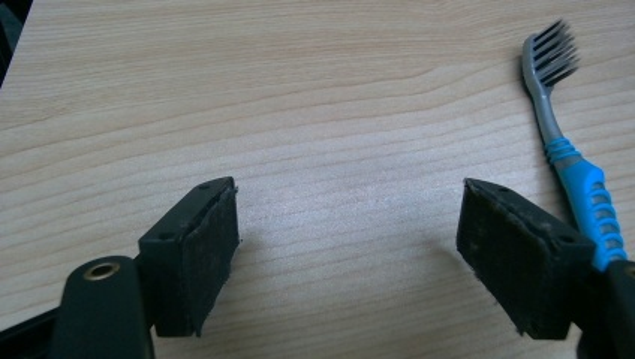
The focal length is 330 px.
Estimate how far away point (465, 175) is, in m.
0.121
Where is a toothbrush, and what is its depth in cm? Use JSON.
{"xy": [550, 57], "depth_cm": 13.2}
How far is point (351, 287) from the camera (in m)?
0.102
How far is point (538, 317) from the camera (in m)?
0.065
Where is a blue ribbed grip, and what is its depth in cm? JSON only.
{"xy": [580, 175], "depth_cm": 10.8}
